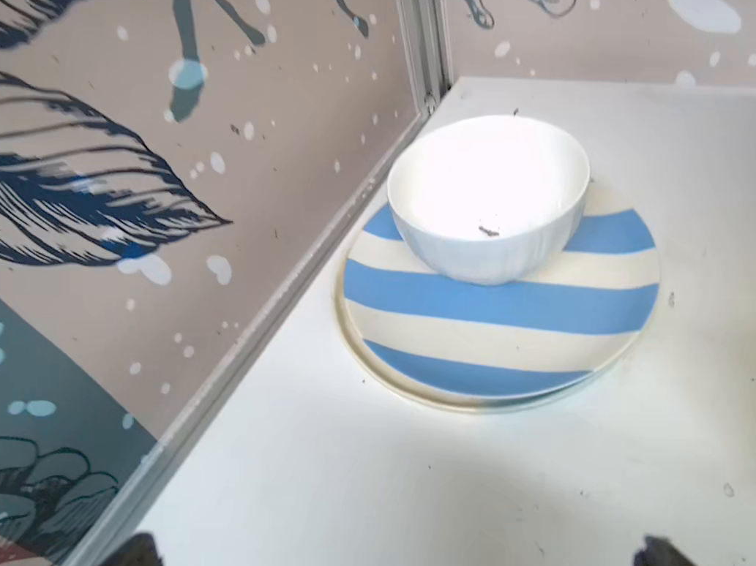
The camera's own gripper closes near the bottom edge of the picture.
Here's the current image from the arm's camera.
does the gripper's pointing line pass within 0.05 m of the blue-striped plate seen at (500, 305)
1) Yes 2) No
2) No
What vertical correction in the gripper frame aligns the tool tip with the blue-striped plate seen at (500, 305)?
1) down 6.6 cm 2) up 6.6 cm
1) down 6.6 cm
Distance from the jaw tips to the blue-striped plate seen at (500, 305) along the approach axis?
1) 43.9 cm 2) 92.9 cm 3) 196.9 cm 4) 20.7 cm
4) 20.7 cm
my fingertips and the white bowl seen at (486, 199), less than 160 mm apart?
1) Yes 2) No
2) No
